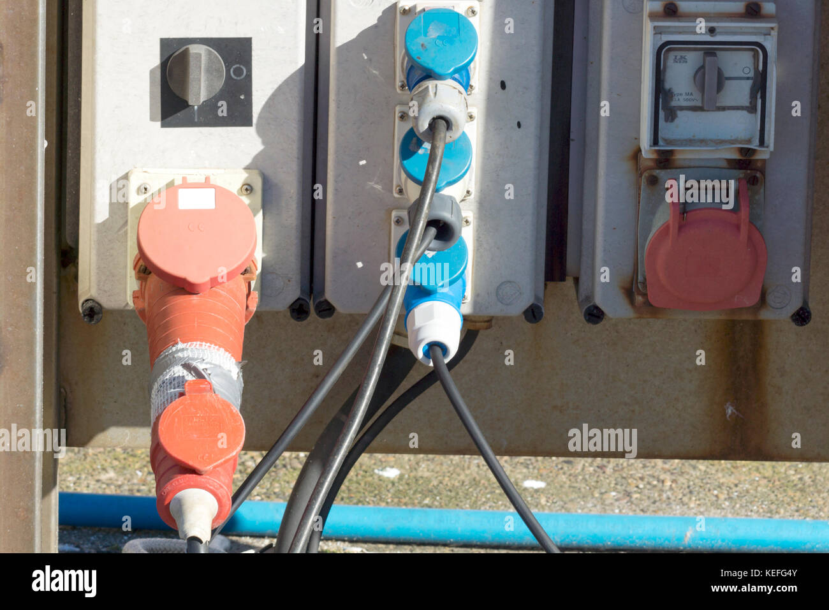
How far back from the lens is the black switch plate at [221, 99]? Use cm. Approximately 107.8 centimeters
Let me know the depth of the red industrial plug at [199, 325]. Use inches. Approximately 38.2 inches
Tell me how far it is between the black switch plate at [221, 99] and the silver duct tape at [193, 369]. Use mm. Approximately 264 millimeters
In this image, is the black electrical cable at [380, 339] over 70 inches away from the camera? No
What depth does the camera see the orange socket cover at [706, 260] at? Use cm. Approximately 105.3 centimeters
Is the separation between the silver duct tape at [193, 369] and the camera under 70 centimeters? No
